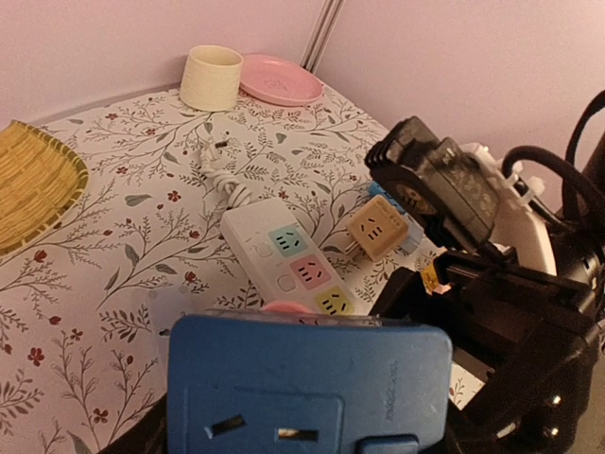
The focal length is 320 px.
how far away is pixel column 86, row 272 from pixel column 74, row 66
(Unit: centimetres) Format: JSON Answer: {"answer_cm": 33.4}
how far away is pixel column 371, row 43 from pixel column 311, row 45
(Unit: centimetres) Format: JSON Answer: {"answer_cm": 16.6}
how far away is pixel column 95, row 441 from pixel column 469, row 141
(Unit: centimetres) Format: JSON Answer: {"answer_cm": 76.8}
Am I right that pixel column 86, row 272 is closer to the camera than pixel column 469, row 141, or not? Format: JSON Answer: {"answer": true}
